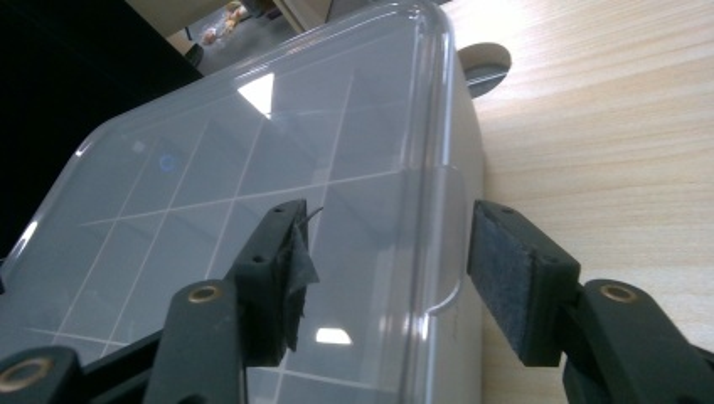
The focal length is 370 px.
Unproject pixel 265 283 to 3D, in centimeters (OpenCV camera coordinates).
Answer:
(-1.7, 1.5, 6.8)

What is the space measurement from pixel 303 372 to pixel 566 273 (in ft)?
0.36

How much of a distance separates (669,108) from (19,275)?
1.388ft

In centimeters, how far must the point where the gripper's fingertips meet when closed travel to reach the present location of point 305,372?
7.1

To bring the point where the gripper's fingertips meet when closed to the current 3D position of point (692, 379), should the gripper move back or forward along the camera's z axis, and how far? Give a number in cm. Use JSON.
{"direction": "back", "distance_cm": 6.7}

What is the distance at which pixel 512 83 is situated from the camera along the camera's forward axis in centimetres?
21.2

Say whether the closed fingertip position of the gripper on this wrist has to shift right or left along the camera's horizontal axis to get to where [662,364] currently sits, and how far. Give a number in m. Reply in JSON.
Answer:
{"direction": "right", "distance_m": 0.031}

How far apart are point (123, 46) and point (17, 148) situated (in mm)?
500

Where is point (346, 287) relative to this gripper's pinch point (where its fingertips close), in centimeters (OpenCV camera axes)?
(-1.3, 3.1, 4.8)

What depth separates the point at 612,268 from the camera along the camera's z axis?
0.15 m

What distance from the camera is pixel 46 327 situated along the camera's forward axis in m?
0.23

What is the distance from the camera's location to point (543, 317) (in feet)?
0.22

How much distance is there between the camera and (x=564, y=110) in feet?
0.62

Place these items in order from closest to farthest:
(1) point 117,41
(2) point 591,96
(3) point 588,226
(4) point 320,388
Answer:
1. (4) point 320,388
2. (3) point 588,226
3. (2) point 591,96
4. (1) point 117,41

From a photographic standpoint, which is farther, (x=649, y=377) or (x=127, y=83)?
(x=127, y=83)

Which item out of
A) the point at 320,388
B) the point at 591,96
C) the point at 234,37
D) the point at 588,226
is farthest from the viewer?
the point at 234,37

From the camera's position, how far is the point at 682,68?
16.9 cm

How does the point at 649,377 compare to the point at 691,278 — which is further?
the point at 691,278

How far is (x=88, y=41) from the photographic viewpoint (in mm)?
1264

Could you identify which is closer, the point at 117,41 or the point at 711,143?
the point at 711,143

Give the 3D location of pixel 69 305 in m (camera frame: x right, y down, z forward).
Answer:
(-0.181, 0.066, 0.230)

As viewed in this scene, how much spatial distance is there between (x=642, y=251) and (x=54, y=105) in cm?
157.6

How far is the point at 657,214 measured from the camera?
0.490 ft

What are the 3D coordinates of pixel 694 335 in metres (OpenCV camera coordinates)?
(0.120, 0.047, 0.129)

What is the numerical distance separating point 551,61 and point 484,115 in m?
0.05

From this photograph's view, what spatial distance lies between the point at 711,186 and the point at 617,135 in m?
0.04

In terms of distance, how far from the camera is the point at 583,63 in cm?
19.5
